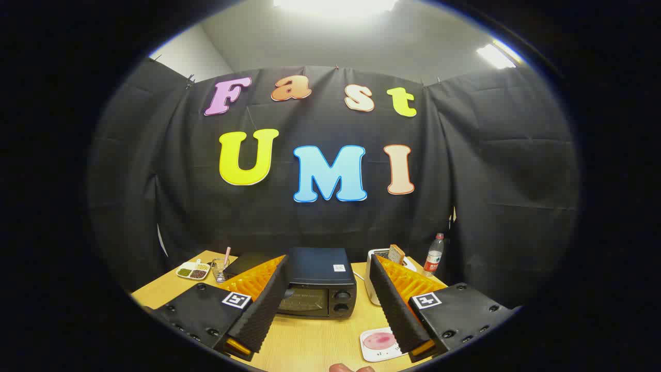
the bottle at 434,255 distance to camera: 54.3 cm
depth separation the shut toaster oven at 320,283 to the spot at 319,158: 46.9 cm
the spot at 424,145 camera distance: 86.0 cm
